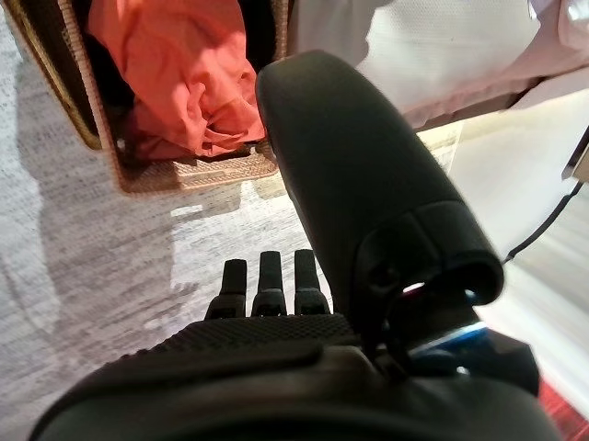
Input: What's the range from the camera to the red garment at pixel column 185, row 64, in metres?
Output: It's 0.402 metres away.
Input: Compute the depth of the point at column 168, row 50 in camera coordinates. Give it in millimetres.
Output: Depth: 388 millimetres.
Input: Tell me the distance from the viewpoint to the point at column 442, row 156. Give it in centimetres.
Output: Estimated at 125.2 centimetres.
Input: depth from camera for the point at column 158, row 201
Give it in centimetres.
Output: The depth is 75.4 centimetres.
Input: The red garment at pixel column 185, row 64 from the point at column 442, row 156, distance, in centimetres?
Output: I get 118.1 centimetres.
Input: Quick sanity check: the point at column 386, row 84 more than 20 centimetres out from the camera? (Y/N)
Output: Y.
